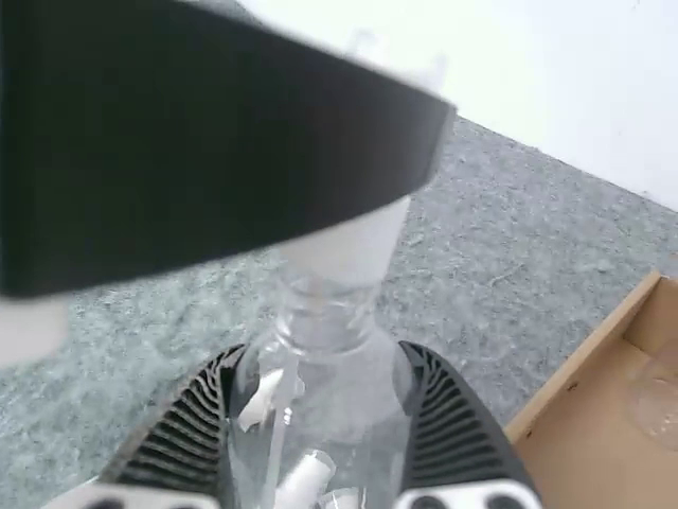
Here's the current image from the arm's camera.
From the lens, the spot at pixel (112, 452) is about 217 mm away.
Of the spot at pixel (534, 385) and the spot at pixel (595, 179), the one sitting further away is the spot at pixel (595, 179).
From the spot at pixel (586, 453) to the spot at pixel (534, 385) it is 40 mm.
